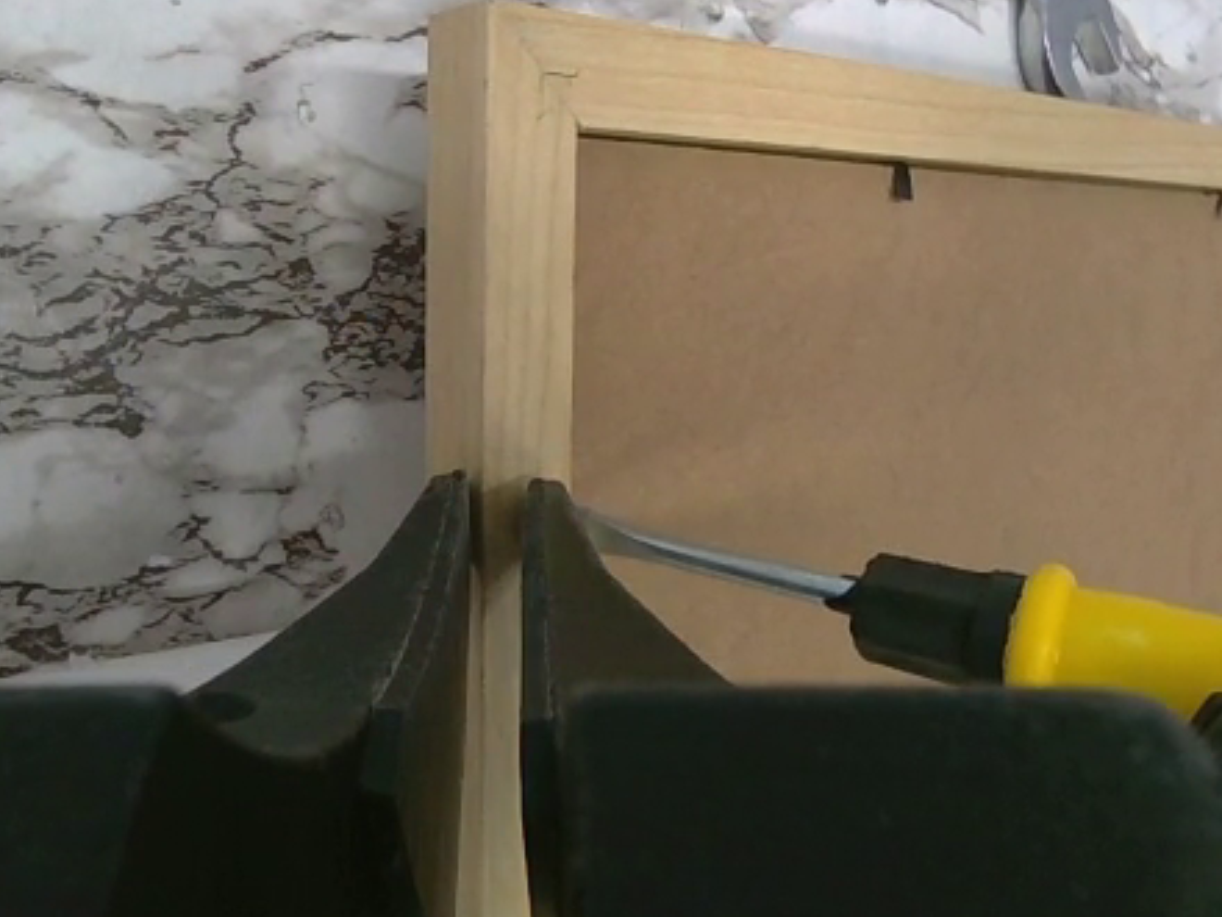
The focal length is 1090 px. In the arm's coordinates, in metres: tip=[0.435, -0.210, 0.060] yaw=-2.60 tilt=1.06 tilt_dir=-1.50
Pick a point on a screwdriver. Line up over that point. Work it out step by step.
Screwdriver: pixel (942, 623)
Spot straight below the gripper: (495, 502)
Gap right in the picture ≈ 0.029 m
Gap up in the picture ≈ -0.013 m
Picture right, in the arm's axes = (cos(yaw), sin(yaw)) = (cos(-2.60), sin(-2.60)) = (-0.857, -0.516)
Picture up, in the arm's axes = (-sin(yaw), cos(yaw)) = (0.516, -0.857)
Move = gap right · picture right + gap up · picture up = 0.029 · (-0.857, -0.516) + (-0.013) · (0.516, -0.857) = (-0.032, -0.004) m
Goal = tip + move = (0.435, -0.210) + (-0.032, -0.004) = (0.403, -0.214) m
Length of the move = √((-0.032)² + (-0.004)²) = 0.032 m
Lined up to begin with (within 0.02 m)? 0.032 ≥ 0.02, so no
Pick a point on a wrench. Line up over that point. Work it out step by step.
Wrench: pixel (1065, 12)
Spot straight below the gripper: (495, 502)
Gap right in the picture ≈ 0.216 m
Gap up in the picture ≈ 0.122 m
Picture right, in the arm's axes = (cos(yaw), sin(yaw)) = (cos(-2.60), sin(-2.60)) = (-0.857, -0.516)
Picture up, in the arm's axes = (-sin(yaw), cos(yaw)) = (0.516, -0.857)
Move = gap right · picture right + gap up · picture up = 0.216 · (-0.857, -0.516) + 0.122 · (0.516, -0.857) = (-0.122, -0.216) m
Goal = tip + move = (0.435, -0.210) + (-0.122, -0.216) = (0.313, -0.426) m
Length of the move = √((-0.122)² + (-0.216)²) = 0.248 m
Lined up to begin with (within 0.02 m)? 0.248 ≥ 0.02, so no
